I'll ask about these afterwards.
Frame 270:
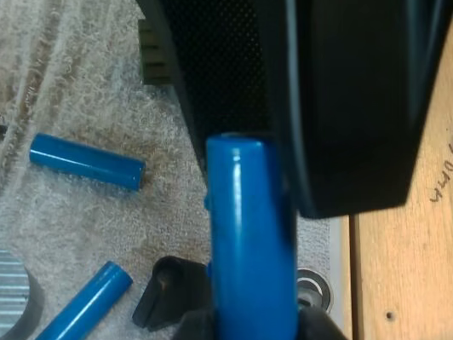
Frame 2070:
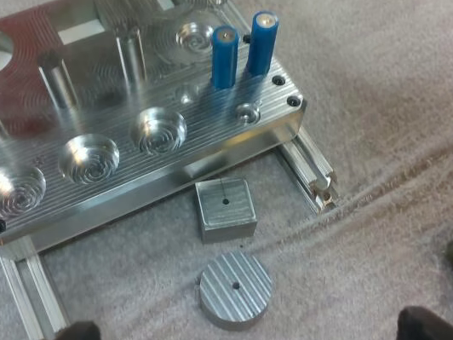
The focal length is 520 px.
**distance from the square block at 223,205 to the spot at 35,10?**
217 mm.

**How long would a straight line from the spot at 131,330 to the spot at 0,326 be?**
90 mm.

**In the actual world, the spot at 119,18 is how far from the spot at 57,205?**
167 mm.

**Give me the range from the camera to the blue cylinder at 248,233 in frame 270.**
84 mm.

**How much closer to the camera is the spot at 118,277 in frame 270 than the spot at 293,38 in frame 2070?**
228 mm.

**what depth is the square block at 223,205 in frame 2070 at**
378 mm.

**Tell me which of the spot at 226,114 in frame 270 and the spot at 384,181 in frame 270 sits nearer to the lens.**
The spot at 384,181 in frame 270.

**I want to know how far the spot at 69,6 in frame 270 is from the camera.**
371 mm.

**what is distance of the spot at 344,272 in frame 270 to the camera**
305 mm.

